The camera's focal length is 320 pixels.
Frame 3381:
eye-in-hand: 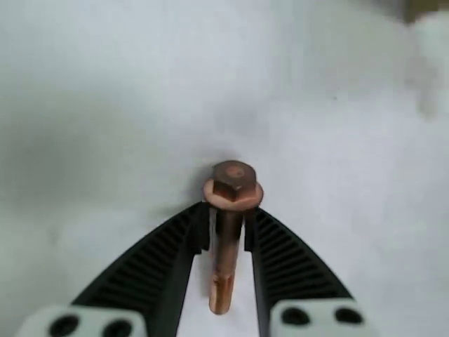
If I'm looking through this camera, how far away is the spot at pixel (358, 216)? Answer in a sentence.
The spot at pixel (358, 216) appears at a camera distance of 150 millimetres.
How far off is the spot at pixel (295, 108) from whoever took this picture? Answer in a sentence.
The spot at pixel (295, 108) is at a depth of 125 millimetres.
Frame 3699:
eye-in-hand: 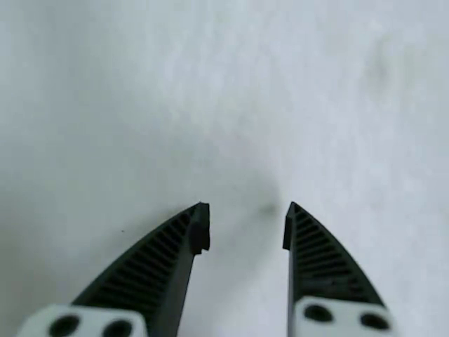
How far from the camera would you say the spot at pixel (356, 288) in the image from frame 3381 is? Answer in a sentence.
The camera is separated from the spot at pixel (356, 288) in the image from frame 3381 by 172 millimetres.
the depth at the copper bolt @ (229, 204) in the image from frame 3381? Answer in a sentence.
From where the picture was taken, the copper bolt @ (229, 204) in the image from frame 3381 is about 120 millimetres away.
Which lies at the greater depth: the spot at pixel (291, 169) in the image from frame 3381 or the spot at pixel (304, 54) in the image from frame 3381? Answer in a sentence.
Comparing the spot at pixel (304, 54) in the image from frame 3381 and the spot at pixel (291, 169) in the image from frame 3381, the more distant object is the spot at pixel (291, 169) in the image from frame 3381.
